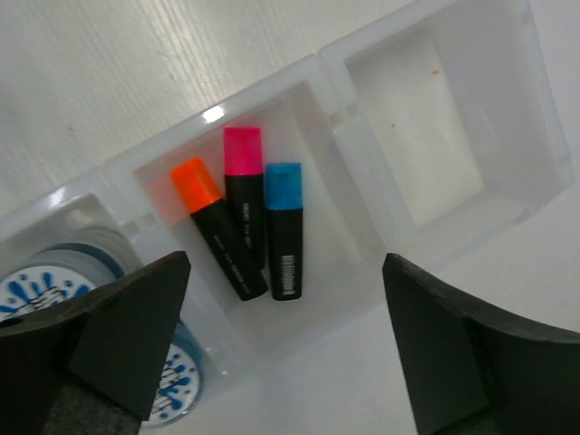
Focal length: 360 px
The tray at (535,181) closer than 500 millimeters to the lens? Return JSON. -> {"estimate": true}
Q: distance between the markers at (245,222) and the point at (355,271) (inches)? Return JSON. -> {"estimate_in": 3.9}
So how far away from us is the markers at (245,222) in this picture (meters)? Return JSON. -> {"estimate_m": 0.251}
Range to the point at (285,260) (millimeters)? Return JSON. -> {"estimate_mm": 263}
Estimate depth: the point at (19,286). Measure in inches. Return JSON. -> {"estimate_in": 7.2}
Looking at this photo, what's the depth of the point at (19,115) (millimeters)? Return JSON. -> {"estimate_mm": 227}
